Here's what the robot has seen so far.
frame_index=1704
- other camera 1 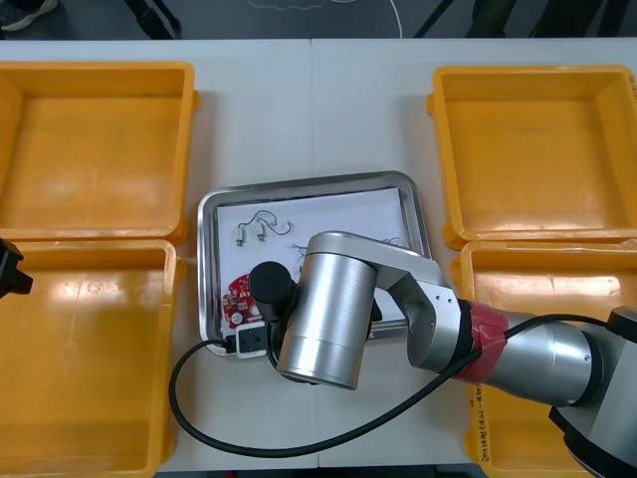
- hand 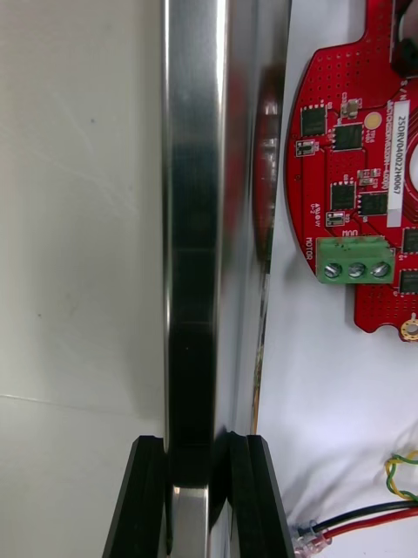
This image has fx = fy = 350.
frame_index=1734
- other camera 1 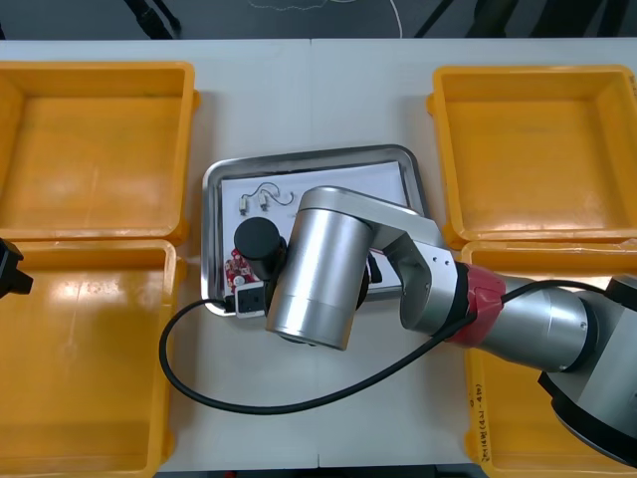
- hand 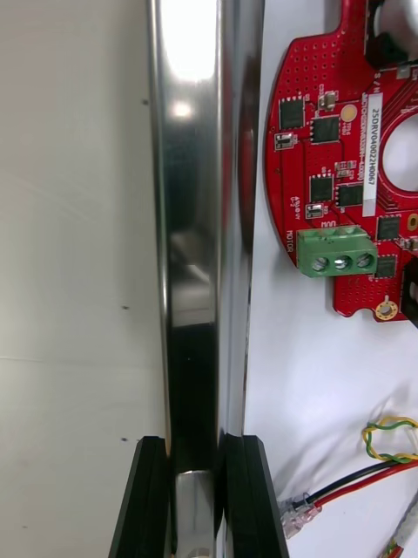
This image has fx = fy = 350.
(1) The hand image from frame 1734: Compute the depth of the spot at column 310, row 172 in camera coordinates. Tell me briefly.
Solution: Its depth is about 10.3 centimetres.
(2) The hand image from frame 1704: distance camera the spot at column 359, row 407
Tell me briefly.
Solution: Approximately 10.6 centimetres.
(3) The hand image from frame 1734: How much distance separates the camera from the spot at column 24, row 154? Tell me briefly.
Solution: 10.4 centimetres from the camera.
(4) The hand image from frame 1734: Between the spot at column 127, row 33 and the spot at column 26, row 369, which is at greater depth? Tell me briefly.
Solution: That would be the spot at column 26, row 369.
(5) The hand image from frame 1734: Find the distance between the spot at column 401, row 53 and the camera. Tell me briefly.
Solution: It's about 8.6 centimetres away.
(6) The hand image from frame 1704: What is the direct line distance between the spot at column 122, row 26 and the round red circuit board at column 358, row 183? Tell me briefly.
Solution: Looks like 7.0 centimetres.
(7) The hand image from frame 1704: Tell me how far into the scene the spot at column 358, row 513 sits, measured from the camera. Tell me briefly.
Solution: Maybe 11.9 centimetres.
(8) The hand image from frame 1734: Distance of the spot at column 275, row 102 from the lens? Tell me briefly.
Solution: Roughly 9.7 centimetres from the viewpoint.
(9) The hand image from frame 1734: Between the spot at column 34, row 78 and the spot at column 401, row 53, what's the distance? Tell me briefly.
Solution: Roughly 9.8 centimetres.
